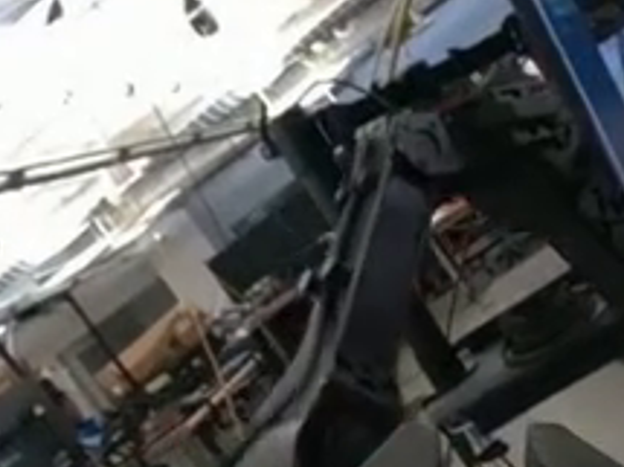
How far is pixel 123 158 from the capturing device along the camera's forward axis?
522.7 centimetres

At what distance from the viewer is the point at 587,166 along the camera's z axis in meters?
0.558

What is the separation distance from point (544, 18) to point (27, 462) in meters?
4.254

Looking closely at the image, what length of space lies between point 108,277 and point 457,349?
4.197 meters

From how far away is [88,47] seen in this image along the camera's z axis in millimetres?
5034

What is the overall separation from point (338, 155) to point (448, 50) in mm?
217

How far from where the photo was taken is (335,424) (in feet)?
1.322

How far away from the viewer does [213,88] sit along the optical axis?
5.198 metres

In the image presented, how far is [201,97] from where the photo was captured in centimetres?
520.3

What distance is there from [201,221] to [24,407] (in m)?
1.377

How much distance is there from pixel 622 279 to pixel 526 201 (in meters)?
0.082

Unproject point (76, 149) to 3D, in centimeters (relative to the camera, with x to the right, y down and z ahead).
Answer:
(-121.8, -43.2, 510.2)

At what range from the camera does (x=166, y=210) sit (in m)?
5.313

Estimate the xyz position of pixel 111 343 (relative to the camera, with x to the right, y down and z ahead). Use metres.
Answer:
(-1.063, 0.600, 5.136)

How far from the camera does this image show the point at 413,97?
4.061ft

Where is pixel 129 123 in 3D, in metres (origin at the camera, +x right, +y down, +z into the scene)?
(-0.963, -0.581, 5.194)

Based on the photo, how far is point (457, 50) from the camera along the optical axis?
1.232 meters

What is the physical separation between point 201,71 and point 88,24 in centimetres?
63.2
